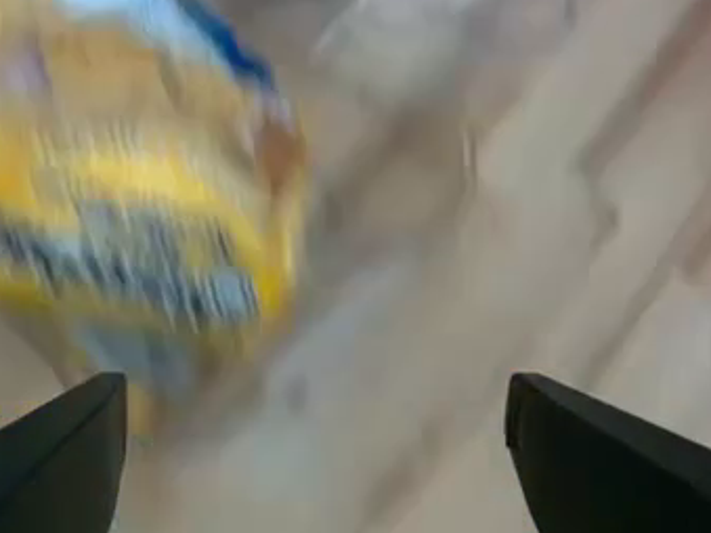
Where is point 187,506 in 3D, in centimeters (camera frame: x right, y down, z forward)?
(-7.7, 11.0, 30.2)

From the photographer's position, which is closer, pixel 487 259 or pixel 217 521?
pixel 217 521

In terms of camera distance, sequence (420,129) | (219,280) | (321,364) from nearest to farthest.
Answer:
(219,280) < (321,364) < (420,129)

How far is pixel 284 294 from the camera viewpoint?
24.7 centimetres

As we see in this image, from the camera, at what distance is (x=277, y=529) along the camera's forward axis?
0.315 m

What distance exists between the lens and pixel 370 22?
1.211 feet

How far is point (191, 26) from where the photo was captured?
0.275m

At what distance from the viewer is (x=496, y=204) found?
38.0cm

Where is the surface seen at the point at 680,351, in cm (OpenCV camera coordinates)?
(18.0, 4.8, 40.7)

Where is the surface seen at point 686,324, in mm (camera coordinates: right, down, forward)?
(185, 33, 411)

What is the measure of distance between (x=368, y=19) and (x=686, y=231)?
22.0 cm

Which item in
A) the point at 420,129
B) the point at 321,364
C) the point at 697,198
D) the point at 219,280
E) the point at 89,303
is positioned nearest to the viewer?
the point at 89,303

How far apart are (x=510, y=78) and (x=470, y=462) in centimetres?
20.9

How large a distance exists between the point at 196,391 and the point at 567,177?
0.772 feet

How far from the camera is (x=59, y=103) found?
0.217 meters

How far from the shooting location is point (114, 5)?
10.77 inches

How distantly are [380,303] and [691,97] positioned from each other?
0.236 metres

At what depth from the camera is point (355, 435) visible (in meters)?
0.335

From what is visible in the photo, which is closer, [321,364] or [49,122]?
[49,122]

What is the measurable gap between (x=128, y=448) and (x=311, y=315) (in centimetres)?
10.7

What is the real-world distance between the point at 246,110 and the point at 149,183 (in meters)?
0.055

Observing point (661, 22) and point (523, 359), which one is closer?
point (523, 359)

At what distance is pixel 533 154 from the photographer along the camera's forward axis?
1.287 feet
